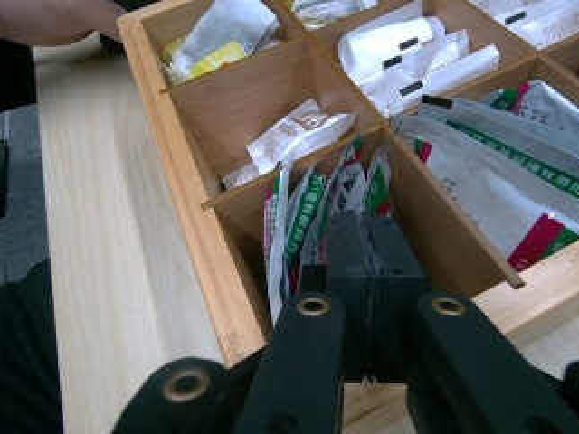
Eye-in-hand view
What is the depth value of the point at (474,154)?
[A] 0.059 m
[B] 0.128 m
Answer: B
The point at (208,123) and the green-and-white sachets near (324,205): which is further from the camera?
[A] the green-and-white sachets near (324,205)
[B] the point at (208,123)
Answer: B
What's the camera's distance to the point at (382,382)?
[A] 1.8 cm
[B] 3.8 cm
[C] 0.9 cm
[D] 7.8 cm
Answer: D
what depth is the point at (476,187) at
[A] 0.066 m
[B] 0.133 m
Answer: B
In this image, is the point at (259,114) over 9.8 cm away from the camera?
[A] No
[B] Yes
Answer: B
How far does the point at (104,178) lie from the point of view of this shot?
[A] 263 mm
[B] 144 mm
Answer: A
